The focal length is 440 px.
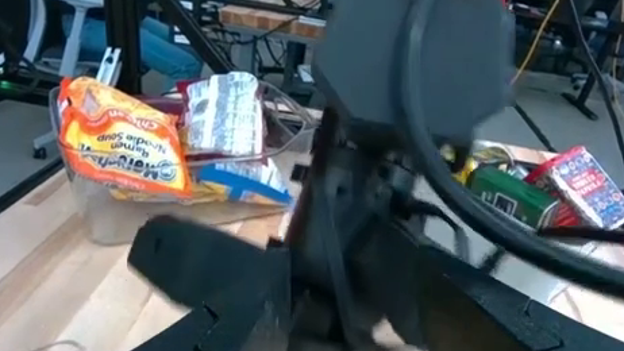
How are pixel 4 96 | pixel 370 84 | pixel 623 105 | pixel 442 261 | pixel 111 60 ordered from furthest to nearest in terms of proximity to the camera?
pixel 623 105 → pixel 4 96 → pixel 111 60 → pixel 370 84 → pixel 442 261

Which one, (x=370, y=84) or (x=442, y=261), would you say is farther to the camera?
(x=370, y=84)

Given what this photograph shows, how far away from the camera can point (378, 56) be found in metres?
0.141

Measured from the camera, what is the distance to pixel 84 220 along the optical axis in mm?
435

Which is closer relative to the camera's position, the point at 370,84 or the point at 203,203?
the point at 370,84

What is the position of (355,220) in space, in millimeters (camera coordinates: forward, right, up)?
(167, 17, -17)

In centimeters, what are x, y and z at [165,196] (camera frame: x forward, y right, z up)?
(43.8, -14.5, -2.1)

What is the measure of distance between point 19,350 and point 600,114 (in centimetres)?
482.4

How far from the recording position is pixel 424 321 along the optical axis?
10.5 centimetres

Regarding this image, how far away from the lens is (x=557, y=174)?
399mm

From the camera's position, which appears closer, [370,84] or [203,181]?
[370,84]

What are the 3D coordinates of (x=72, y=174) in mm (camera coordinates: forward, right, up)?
(406, -219, 0)

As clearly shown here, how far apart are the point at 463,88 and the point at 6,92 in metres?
0.774

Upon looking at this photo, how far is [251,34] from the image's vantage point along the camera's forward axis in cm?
167.4

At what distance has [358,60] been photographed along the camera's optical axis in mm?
141

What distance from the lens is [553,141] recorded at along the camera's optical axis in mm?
3315

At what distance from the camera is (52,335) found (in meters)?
0.330

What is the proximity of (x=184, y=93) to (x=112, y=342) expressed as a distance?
0.304 metres

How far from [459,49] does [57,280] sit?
1.252ft

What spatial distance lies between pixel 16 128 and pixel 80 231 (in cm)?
255.2

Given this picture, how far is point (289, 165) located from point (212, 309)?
43.8cm

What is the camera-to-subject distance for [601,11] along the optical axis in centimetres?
386.0

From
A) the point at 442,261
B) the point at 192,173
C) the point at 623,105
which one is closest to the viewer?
the point at 442,261
